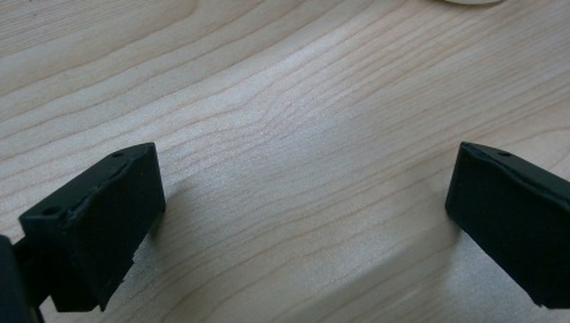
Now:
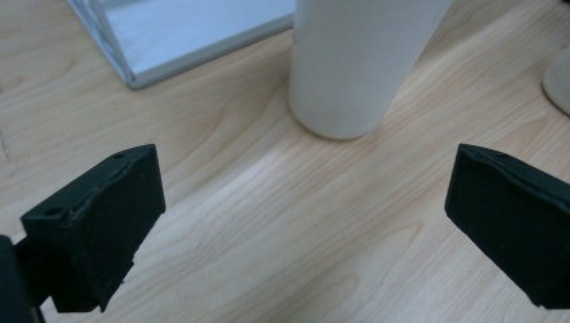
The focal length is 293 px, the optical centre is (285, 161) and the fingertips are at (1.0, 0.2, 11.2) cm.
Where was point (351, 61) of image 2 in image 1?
out of view
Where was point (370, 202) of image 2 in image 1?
[507, 89]
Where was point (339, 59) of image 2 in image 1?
out of view
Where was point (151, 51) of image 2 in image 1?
out of view
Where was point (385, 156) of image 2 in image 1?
[532, 33]
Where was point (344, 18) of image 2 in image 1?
out of view
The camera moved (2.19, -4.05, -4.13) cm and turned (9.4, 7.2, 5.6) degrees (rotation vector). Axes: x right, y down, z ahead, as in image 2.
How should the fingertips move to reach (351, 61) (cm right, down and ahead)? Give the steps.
Same point in image 1: out of view, so can't triangulate
Estimated depth ≈ 14.0 cm
Right of the camera = (x - centre x) * depth / focal length = (351 - 285) * 14.0 / 293 = 3.2 cm
Down from the camera = (y - centre y) * depth / focal length = (61 - 161) * 14.0 / 293 = -4.8 cm
From the fingertips = (right, down, depth) - fingertips = (3.2, -4.8, 14.0) - (1.0, 0.2, 11.2) = (2.2, -5.0, 2.8) cm
Between the fingers? no
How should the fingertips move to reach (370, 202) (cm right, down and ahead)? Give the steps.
Same point in image 1: (507, 89)
Lens distortion: small
With the camera's turn undone = (507, 89) rotated by (-9.4, -7.2, -5.6) degrees = (444, 125)
Disparity in y = 125 - 202 = -77 px
Pixels from centre = 125 - 161 = -36 px
Depth = (focal length * move down - pixels from centre * move ahead) / disparity = (293 * (-4.05) - (-36) * (-4.13)) / (-77) = (-1186.65 - 148.68) / (-77) = -1335.33 / (-77) = 17.3 cm
Right of the camera = (x - centre x) * depth / focal length = (370 - 285) * 17.3 / 293 = 5.0 cm
Down from the camera = (y - centre y) * depth / focal length = (202 - 161) * 17.3 / 293 = 2.4 cm
From the fingertips = (right, down, depth) - fingertips = (5.0, 2.4, 17.3) - (1.0, 0.2, 11.2) = (4.0, 2.2, 6.1) cm
Between the fingers? no
